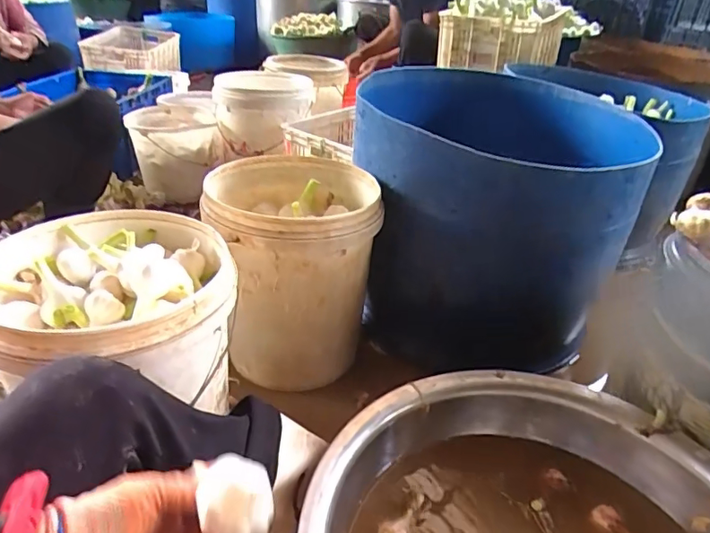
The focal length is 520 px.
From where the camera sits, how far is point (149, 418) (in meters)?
0.520

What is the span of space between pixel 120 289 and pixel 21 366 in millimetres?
160

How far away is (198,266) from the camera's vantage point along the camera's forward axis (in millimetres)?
772

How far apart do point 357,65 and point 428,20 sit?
59.4 centimetres

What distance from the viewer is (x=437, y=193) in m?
0.951

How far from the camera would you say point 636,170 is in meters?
0.901

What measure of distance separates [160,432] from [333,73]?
5.598ft

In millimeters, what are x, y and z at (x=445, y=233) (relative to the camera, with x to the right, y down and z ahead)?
(172, -63, 998)

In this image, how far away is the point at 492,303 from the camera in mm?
1088

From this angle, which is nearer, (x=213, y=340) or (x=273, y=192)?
(x=213, y=340)

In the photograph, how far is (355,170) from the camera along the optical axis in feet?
3.384

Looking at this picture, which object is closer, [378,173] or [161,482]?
[161,482]

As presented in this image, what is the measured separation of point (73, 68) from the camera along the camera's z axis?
2.151m

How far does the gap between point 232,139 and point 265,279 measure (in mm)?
951

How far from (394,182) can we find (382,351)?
1.247 feet

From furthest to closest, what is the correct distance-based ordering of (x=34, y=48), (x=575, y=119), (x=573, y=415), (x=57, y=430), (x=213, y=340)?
(x=34, y=48), (x=575, y=119), (x=573, y=415), (x=213, y=340), (x=57, y=430)

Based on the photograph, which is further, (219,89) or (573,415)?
(219,89)

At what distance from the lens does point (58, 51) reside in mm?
2101

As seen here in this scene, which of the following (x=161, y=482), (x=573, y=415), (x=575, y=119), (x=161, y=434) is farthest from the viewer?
(x=575, y=119)

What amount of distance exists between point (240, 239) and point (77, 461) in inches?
17.74

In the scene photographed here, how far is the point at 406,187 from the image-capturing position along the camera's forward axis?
3.284ft

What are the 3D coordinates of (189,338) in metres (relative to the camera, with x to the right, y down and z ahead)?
(-0.197, 0.086, 0.622)

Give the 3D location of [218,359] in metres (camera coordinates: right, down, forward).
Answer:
(-0.189, 0.128, 0.719)
